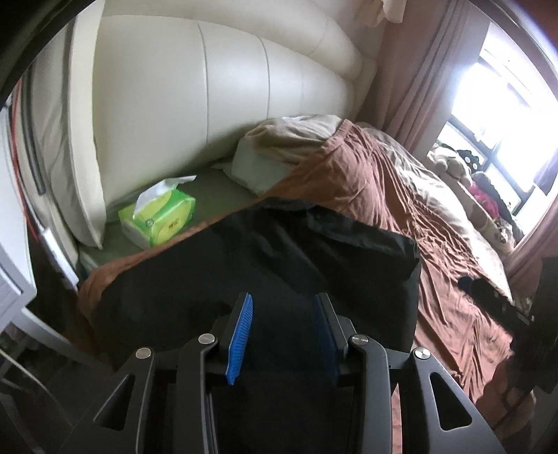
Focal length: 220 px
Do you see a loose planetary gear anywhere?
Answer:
No.
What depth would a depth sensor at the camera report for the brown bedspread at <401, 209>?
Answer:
68.4 cm.
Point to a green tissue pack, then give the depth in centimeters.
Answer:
<158, 216>, 31.5 cm
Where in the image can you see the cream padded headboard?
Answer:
<216, 97>
